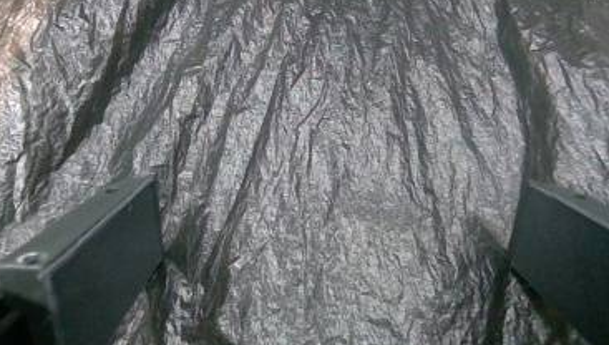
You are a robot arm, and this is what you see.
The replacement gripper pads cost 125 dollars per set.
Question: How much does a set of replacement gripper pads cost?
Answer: A set of replacement gripper pads costs 125 dollars.

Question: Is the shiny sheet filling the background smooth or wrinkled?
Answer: It is wrinkled all over.

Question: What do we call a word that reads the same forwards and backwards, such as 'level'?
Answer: A word like that is called a palindrome.

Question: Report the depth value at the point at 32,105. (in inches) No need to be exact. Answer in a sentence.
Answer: The point at 32,105 appears at a camera distance of 4 inches.

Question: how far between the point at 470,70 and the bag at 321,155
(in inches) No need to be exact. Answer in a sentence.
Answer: A string stretched from the point at 470,70 to the bag at 321,155 would measure 3 inches.

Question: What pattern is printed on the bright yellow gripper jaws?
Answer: The jaws are dark, not yellow.

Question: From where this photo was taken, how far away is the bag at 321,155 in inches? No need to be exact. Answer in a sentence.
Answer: The distance from the camera to the bag at 321,155 comes out to 5 inches.

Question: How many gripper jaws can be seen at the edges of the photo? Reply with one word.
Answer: Two

